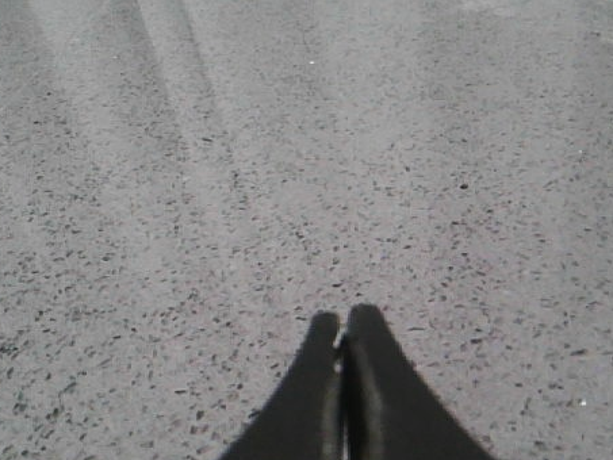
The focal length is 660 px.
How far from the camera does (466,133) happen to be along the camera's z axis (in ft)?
0.96

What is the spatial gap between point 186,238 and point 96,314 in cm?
4.4

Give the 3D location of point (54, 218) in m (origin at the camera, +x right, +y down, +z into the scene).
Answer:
(-0.101, -0.005, 0.277)

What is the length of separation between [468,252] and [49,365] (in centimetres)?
13.8

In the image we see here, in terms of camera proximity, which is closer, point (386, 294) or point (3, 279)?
point (386, 294)

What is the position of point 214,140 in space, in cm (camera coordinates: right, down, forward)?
(-4.4, -4.3, 31.7)

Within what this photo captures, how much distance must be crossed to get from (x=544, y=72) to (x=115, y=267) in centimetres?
23.1

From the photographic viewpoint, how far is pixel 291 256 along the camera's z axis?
239 mm

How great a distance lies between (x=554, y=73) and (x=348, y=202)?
14.9 cm

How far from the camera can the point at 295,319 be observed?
21.4 centimetres

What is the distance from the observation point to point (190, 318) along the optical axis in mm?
220

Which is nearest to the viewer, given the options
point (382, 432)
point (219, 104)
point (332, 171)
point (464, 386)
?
point (382, 432)

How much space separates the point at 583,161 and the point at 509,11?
0.611 feet

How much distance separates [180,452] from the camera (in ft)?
0.59

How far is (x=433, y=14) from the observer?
16.67 inches

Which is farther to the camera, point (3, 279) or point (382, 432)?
point (3, 279)

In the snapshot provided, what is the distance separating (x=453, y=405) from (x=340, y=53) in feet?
0.84

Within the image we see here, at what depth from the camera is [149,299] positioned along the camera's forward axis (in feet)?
0.75

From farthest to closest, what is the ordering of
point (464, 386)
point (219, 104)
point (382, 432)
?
1. point (219, 104)
2. point (464, 386)
3. point (382, 432)

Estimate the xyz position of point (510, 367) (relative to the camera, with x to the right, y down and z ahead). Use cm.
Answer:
(5.7, 3.8, 18.7)

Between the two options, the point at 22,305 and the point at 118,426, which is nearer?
the point at 118,426

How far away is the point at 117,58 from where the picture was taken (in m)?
0.42

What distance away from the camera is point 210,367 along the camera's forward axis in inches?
7.95
